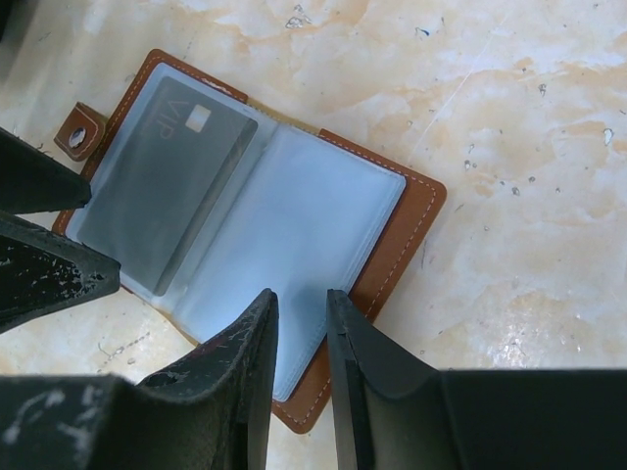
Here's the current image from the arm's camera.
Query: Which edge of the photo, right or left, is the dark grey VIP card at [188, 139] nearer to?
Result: left
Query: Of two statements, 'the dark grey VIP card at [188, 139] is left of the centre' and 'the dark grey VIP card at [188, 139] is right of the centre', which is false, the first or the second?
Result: the second
